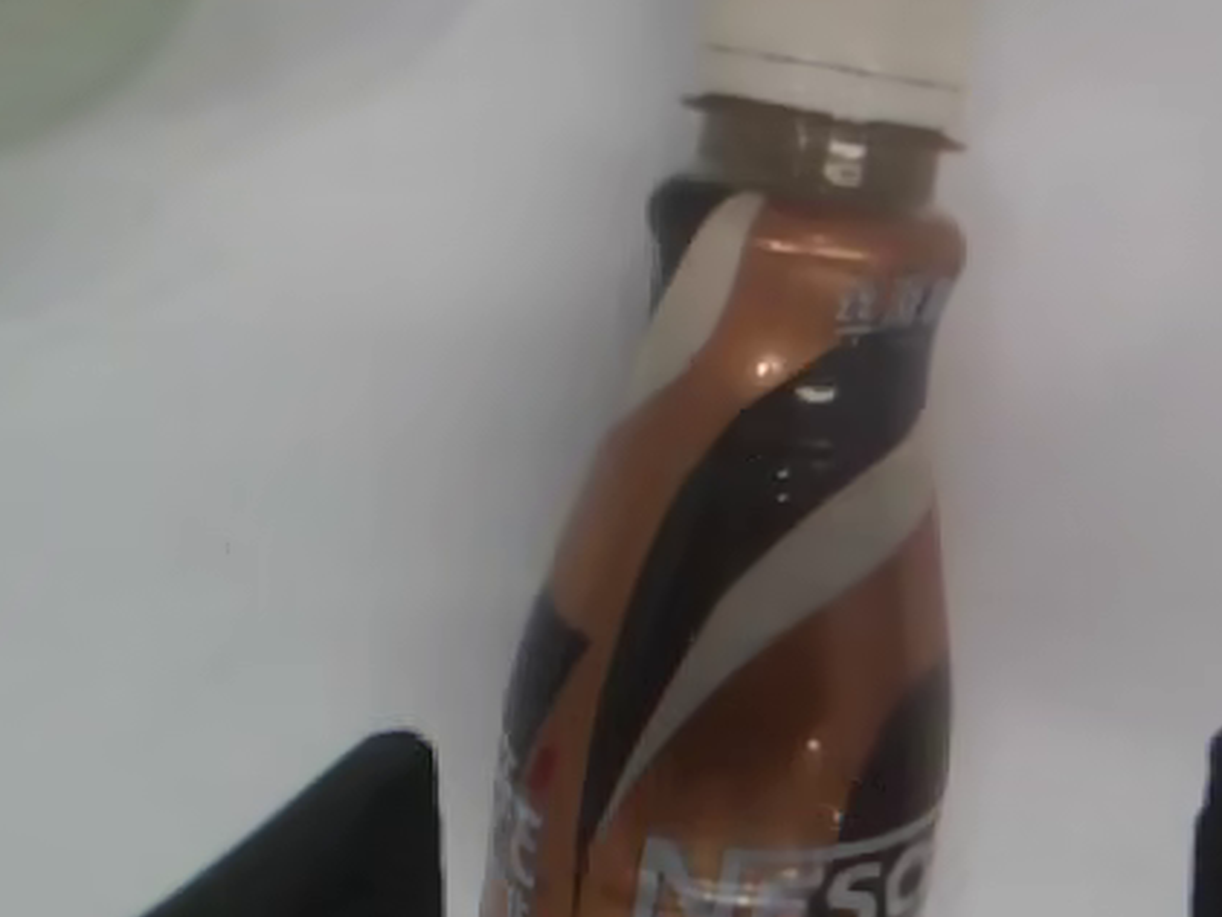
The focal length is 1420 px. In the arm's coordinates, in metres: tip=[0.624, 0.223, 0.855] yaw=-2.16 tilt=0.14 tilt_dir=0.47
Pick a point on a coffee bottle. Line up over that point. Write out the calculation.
Coffee bottle: pixel (744, 648)
Going straight down, the gripper lands at: (855, 634)
Gap right in the picture ≈ -0.012 m
Gap up in the picture ≈ -0.001 m
Picture right, in the arm's axes = (cos(yaw), sin(yaw)) = (cos(-2.16), sin(-2.16)) = (-0.556, -0.831)
Picture up, in the arm's axes = (-sin(yaw), cos(yaw)) = (0.831, -0.556)
Move = gap right × picture right + gap up × picture up = -0.012 × (-0.556, -0.831) + (-0.001) × (0.831, -0.556) = (0.006, 0.011) m
Target = tip + move = (0.624, 0.223) + (0.006, 0.011) = (0.630, 0.234) m
Distance to move = √(0.006² + 0.011²) = 0.013 m
Lined up before the move (within 0.02 m)? 0.013 < 0.02, so yes
